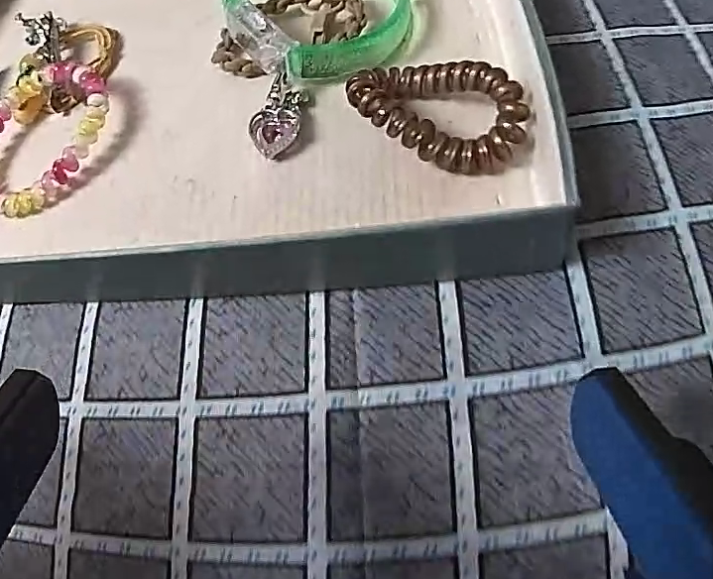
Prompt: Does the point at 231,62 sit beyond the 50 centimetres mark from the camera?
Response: no

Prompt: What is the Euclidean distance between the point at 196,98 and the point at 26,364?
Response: 12.0 centimetres

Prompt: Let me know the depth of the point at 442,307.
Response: 17.7 centimetres

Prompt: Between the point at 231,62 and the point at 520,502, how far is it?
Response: 18.4 centimetres

